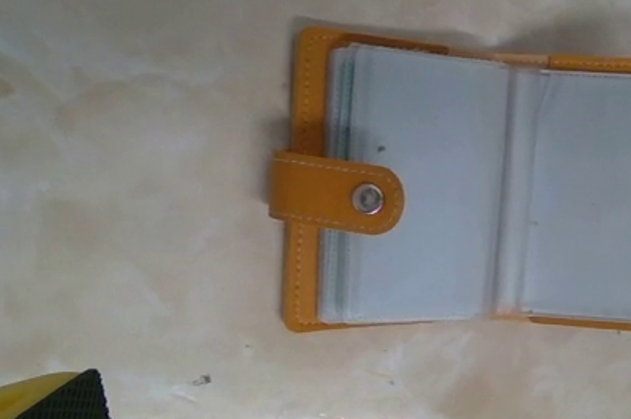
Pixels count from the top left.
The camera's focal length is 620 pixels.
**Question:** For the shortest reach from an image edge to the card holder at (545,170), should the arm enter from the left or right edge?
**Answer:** right

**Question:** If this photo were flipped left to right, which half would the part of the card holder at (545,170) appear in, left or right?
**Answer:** left

